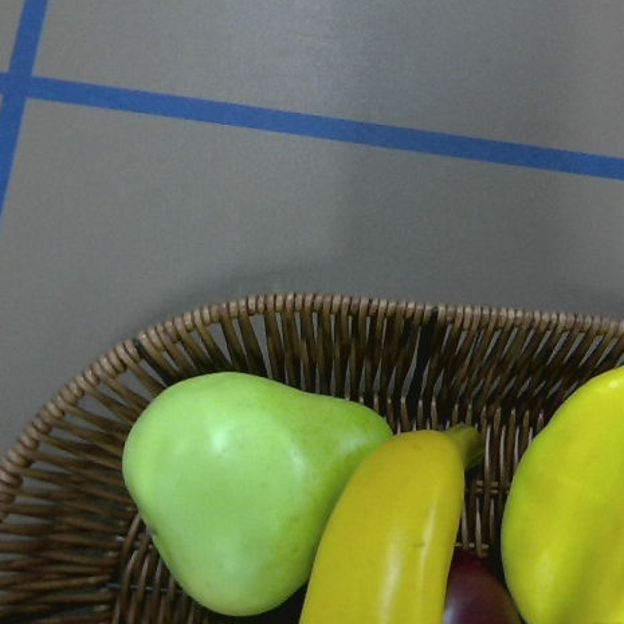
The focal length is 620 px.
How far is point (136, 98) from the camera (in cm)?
25.3
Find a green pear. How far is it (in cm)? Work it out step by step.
Location: (239, 462)
Endpoints: (176, 578), (287, 385)
Span in the image = sqrt((287 - 176)^2 + (578 - 385)^2) = 223 px
Real span ≈ 6.4 cm
Depth = focal length * real span / span in the image = 620 * 6.4 / 223 = 17.8 cm
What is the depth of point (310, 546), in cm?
17.7
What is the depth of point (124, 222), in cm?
24.7
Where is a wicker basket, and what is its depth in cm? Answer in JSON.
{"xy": [57, 549], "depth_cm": 21.1}
